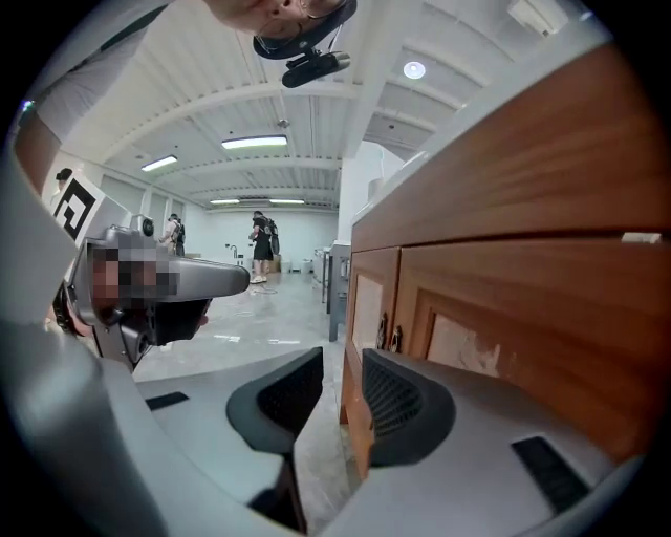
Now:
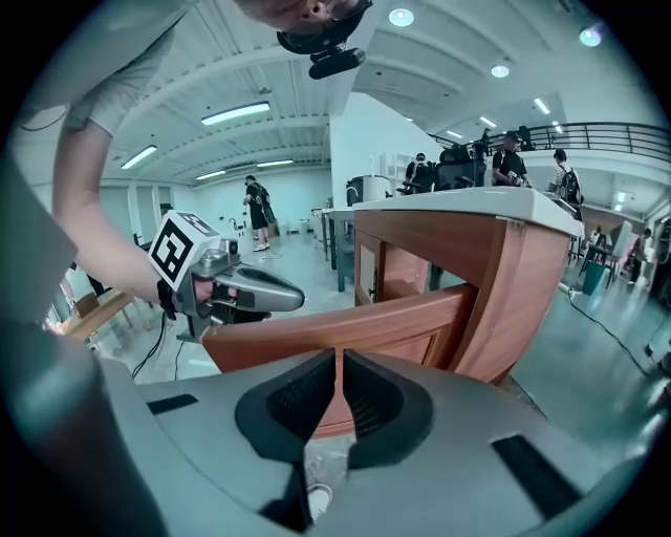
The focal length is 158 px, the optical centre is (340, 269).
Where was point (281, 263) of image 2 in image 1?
[276, 299]
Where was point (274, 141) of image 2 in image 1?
[288, 179]
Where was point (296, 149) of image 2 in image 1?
[308, 190]
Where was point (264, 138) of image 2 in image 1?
[280, 175]
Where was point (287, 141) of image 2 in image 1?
[301, 181]
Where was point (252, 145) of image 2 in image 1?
[267, 180]
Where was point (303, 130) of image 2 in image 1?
[317, 172]
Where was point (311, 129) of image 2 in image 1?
[325, 172]
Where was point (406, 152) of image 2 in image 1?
hidden
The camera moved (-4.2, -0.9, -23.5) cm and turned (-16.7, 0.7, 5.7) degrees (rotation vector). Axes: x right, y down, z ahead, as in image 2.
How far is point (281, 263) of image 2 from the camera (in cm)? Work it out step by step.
Same point in image 1: (276, 299)
Lens distortion: small
With the camera's turn undone = (276, 299) rotated by (16.7, -0.7, -5.7) degrees = (276, 259)
Parallax in x = 276 − 281 = -5 px, too small to triangulate
Estimated depth ≈ 259.5 cm
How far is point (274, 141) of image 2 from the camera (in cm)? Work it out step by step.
Same point in image 1: (288, 179)
Lens distortion: too large to triangulate
Estimated depth ≈ 348.6 cm
